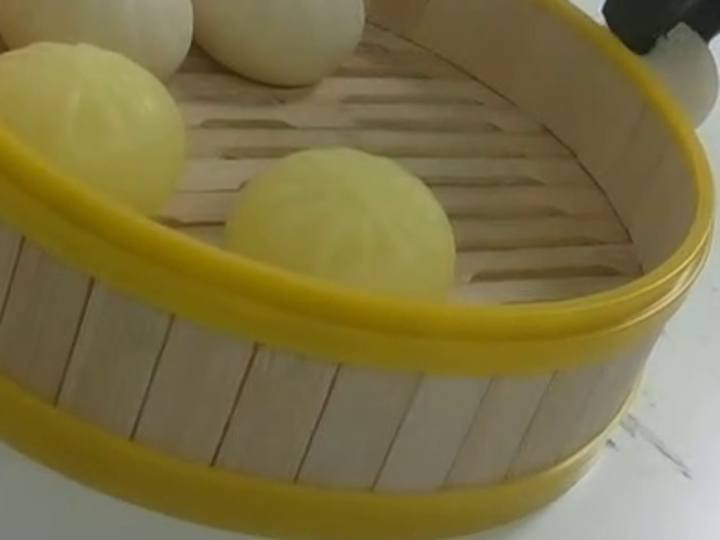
- camera to the surface at [417, 392] distance pls
Answer in cm. Round it.
- 35 cm
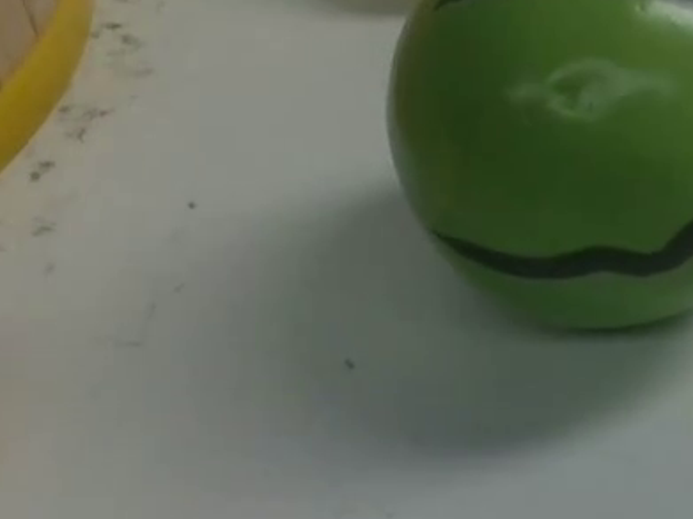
- camera to the surface at [628, 333] distance pls
Answer in cm. Round it.
- 29 cm
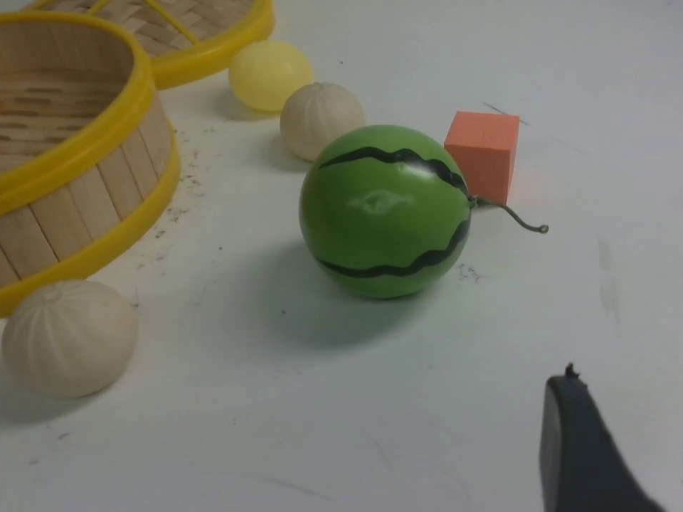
- camera to the surface at [106, 94] distance pls
Answer in cm. Round it.
- 41 cm
